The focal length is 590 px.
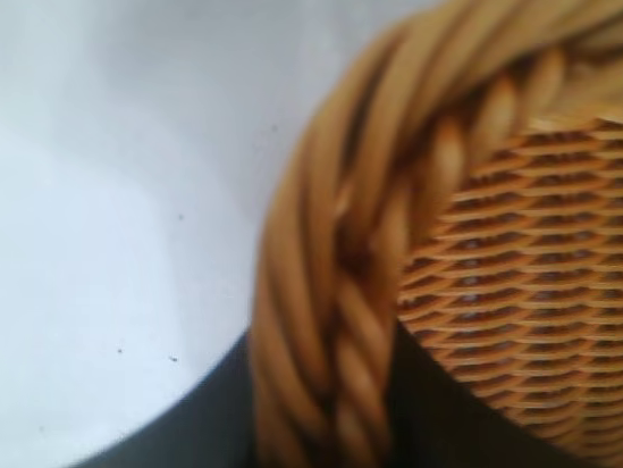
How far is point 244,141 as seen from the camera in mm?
153

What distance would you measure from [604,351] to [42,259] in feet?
0.53

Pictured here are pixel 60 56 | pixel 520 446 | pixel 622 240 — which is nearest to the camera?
pixel 520 446

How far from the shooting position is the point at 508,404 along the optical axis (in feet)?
0.57

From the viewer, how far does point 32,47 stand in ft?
0.45

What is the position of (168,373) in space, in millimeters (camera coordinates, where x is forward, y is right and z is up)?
(169, -40, -39)

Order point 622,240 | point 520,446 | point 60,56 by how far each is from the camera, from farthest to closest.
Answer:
point 622,240, point 60,56, point 520,446

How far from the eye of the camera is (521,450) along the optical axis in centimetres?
6.7

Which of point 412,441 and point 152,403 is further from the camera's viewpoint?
point 152,403

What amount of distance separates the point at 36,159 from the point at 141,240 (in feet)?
0.10

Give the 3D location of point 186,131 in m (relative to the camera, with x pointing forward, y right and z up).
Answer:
(0.149, -0.031, 0.026)

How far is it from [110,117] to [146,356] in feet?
0.22

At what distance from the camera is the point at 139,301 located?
0.526 ft

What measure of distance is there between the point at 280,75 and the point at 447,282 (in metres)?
0.07

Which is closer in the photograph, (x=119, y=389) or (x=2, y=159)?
(x=2, y=159)

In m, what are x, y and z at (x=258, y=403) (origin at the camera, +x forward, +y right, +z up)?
(0.088, -0.008, -0.025)

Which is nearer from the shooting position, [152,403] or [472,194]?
[472,194]

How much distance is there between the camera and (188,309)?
164 millimetres

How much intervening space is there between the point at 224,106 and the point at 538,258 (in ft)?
0.30

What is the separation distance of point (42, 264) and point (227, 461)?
105mm

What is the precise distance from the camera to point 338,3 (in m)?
0.15

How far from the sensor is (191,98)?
14.7 cm

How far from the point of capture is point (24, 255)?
15.0cm
